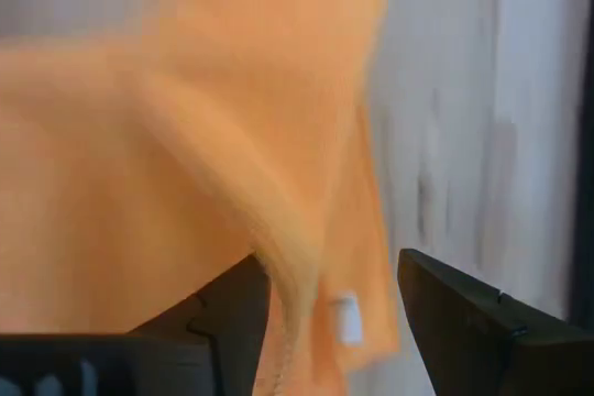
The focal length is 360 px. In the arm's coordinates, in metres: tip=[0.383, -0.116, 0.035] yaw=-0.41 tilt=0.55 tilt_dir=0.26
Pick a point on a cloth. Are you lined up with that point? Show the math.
Cloth: pixel (160, 153)
Going straight down, the gripper lands at: (278, 241)
Gap right in the image ≈ -0.047 m
Gap up in the image ≈ 0.034 m
Image right, in the arm's axes = (cos(yaw), sin(yaw)) = (cos(-0.41), sin(-0.41)) = (0.917, -0.399)
Image up, in the arm's axes = (-sin(yaw), cos(yaw)) = (0.399, 0.917)
Move = gap right · image right + gap up · image up = -0.047 · (0.917, -0.399) + 0.034 · (0.399, 0.917) = (-0.030, 0.050) m
Target = tip + move = (0.383, -0.116) + (-0.030, 0.050) = (0.353, -0.066) m
Length of the move = √((-0.030)² + 0.050²) = 0.058 m
Lined up (within 0.02 m)? 0.058 ≥ 0.02, so no
